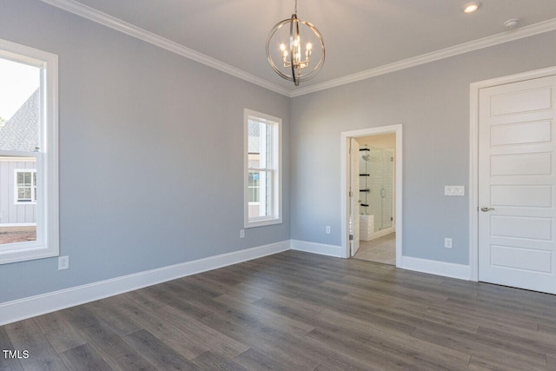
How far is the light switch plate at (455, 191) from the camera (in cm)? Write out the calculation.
Endpoints: (444, 190), (464, 190)
True size ≈ 26.4 cm
Size in the image = 464 - 444 = 20 px
Focal length ≈ 290 px
Distance = focal length × true size / size in the image = 290 × 26.4 / 20 = 382.8 cm
